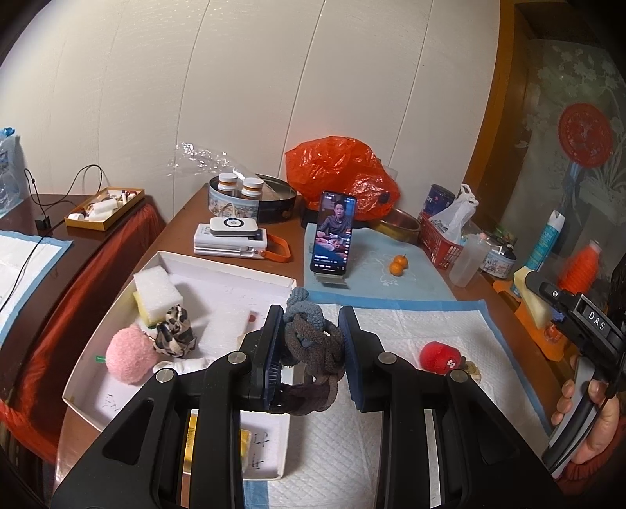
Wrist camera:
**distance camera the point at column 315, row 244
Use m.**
Roughly 0.467 m.

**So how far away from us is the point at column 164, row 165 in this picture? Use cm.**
Looks like 72.5 cm.

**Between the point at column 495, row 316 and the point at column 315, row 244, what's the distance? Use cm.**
53.1 cm

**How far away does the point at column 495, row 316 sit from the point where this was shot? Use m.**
0.499 m.

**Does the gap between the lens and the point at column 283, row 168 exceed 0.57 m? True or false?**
True.

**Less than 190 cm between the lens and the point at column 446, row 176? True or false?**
True.

